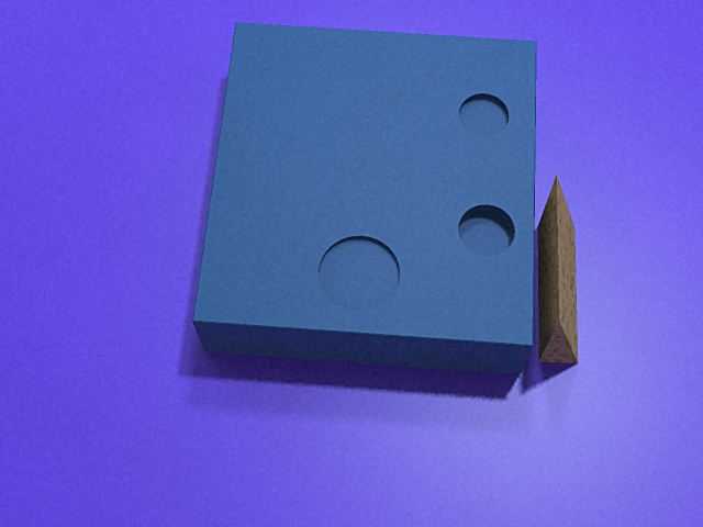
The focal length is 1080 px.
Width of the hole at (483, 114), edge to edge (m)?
0.024 m

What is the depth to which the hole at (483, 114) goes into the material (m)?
0.004 m

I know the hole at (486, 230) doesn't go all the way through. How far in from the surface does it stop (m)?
0.009 m

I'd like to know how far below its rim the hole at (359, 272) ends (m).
0.003 m

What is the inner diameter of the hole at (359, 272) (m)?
0.037 m

